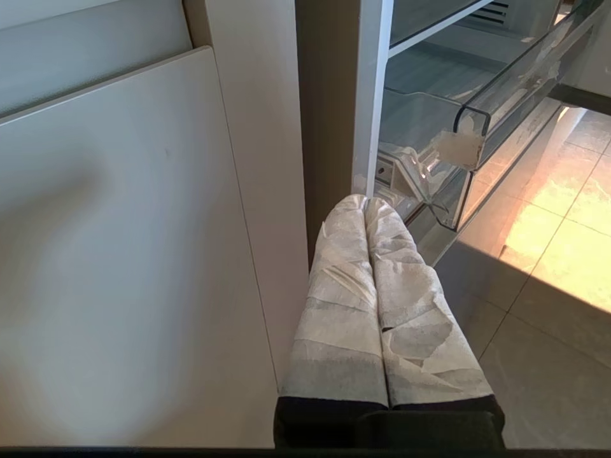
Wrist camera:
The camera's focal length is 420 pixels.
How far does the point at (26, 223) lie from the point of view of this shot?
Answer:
17 cm
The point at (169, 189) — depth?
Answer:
22 cm
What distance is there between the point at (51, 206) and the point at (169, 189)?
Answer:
6 cm
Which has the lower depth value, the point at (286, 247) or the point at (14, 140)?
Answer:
The point at (14, 140)
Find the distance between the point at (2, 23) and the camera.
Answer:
14 cm
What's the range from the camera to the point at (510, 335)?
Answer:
113 cm
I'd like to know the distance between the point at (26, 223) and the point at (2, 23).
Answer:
7 cm
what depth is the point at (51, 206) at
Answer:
17 cm
